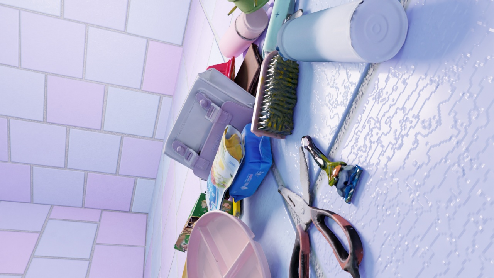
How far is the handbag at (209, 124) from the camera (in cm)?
73.3
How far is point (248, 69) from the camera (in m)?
0.764
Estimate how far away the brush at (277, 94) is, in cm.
57.8
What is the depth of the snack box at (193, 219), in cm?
78.6
